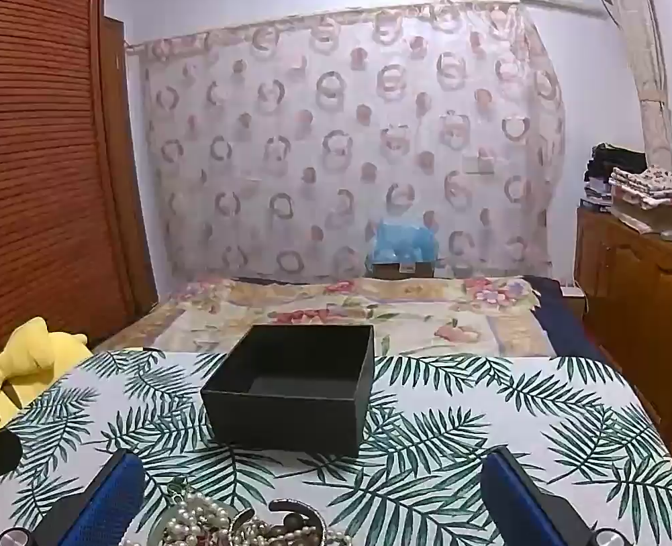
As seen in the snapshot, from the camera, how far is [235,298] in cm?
150.9

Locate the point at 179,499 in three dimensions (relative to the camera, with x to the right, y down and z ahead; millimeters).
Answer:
(-116, 165, 257)

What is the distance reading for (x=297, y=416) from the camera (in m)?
0.299

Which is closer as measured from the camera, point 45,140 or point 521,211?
point 45,140

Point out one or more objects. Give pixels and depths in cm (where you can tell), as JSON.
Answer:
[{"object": "black box", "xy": [296, 390]}, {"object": "table", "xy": [551, 423], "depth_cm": 31.3}, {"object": "wide cuff bangle", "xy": [279, 540]}]

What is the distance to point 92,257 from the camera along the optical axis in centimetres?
122.1

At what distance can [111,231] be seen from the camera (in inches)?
52.25

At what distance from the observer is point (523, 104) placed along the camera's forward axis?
73.78 inches

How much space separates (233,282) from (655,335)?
5.516ft

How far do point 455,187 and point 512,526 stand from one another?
2.141 m

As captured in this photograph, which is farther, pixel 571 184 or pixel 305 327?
pixel 571 184

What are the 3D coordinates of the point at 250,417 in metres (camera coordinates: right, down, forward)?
(-0.067, 0.113, 0.308)

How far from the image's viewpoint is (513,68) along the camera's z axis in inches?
72.26

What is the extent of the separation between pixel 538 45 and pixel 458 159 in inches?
32.49

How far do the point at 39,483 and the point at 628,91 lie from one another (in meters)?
2.694

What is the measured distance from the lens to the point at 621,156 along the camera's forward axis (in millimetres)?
1638

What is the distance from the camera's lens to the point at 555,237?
2036mm

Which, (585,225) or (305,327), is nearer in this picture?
(305,327)
